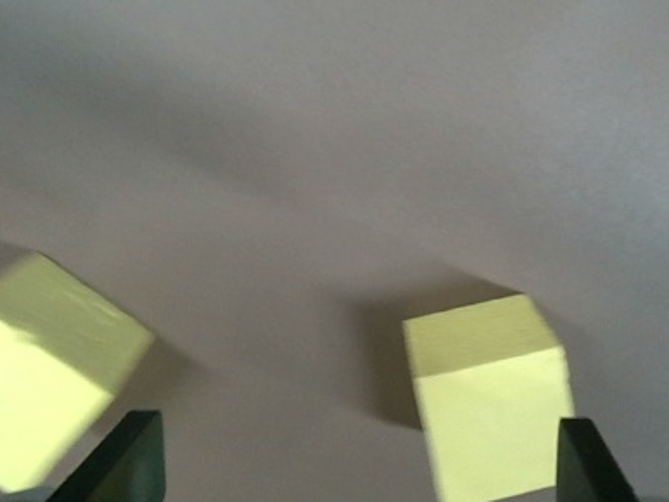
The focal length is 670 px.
> Depth estimate for the surface at (289, 139), please.
298 mm.
> Distance from the surface at (481, 25) to the surface at (337, 369)?
174 mm.
> Judging by depth only, is the surface at (481, 25) nearer to the viewer than the surface at (337, 369)? Return a boolean.
True
> What's the z-distance of the surface at (229, 345) from the camera?
329 mm.
> I'd like the distance from the camera to the surface at (268, 198).
306 mm.
> Tell me how far into the scene the surface at (642, 376) sits, measured from the camera.
329 mm.
